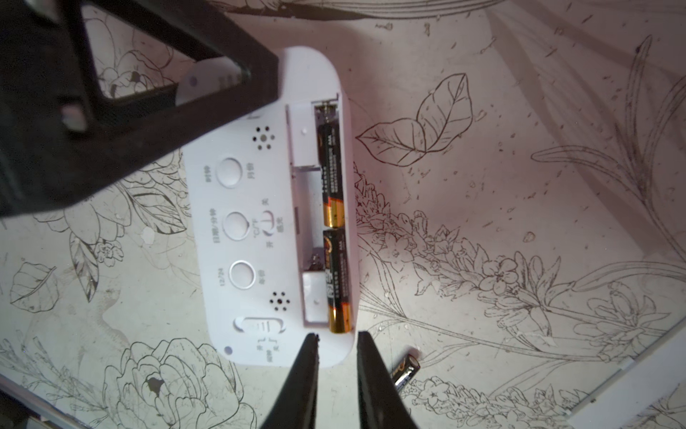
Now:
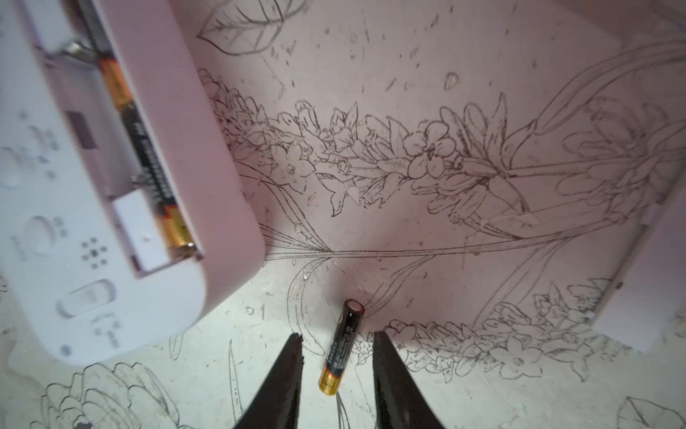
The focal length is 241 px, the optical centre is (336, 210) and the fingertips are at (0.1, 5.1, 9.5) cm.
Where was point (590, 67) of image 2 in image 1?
[620, 262]
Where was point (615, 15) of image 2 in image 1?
[646, 236]
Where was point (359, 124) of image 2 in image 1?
[456, 242]
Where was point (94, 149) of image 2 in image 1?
[300, 235]
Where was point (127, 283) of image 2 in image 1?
[295, 327]
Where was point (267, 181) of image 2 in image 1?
[375, 255]
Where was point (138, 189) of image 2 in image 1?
[322, 272]
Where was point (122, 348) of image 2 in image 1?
[273, 363]
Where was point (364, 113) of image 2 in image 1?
[462, 236]
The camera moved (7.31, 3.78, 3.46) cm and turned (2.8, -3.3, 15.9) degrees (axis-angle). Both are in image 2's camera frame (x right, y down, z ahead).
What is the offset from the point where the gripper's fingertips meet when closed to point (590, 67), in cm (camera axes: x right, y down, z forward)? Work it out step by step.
Match in image 1: (620, 262)
Lens distortion: small, but non-square pixels can throw off triangulation
Estimated depth ≈ 9.1 cm
Right of the camera ≈ 9.7 cm
Down from the camera ≈ -5.0 cm
From the fingertips = (right, down, depth) - fingertips = (9.7, -5.0, 9.1) - (0.1, 5.1, 9.5) = (9.6, -10.1, -0.4) cm
If I closed now, would that point be between the fingertips? no
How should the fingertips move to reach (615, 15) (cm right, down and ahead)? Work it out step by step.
Match in image 1: (646, 236)
Lens distortion: small, but non-square pixels can throw off triangulation
Estimated depth ≈ 8.7 cm
Right of the camera ≈ 10.1 cm
Down from the camera ≈ -6.6 cm
From the fingertips = (right, down, depth) - fingertips = (10.1, -6.6, 8.7) - (0.1, 5.1, 9.5) = (10.0, -11.7, -0.8) cm
If I closed now, would that point be between the fingertips? no
